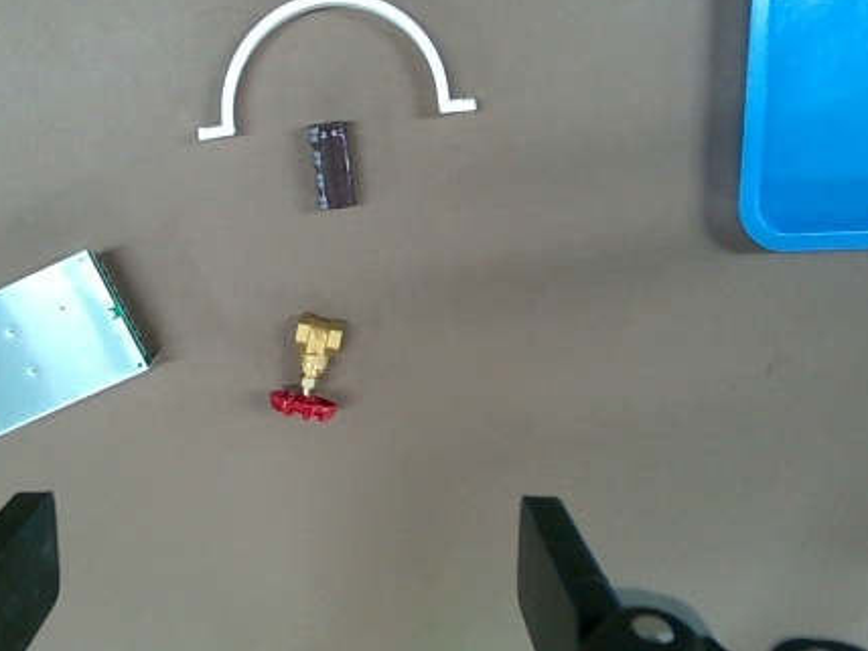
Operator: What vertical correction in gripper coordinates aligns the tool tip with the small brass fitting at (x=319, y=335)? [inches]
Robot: It's 2 inches down in the gripper's frame.
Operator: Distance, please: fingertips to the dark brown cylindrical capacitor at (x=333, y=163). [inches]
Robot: About 16 inches.
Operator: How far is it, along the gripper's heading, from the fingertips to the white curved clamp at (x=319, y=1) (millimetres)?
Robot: Around 396 millimetres to go.
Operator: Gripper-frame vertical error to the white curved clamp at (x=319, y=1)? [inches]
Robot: It's 8 inches up in the gripper's frame.
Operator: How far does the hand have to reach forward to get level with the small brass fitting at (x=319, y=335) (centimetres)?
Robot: Estimated 42 centimetres.
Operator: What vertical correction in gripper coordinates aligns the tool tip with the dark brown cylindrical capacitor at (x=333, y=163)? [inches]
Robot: Shift 3 inches up.
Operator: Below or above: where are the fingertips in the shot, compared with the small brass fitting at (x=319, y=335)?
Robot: The fingertips appear below the small brass fitting at (x=319, y=335) in the shot.
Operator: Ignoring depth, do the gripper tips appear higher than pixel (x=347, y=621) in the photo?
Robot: Yes.
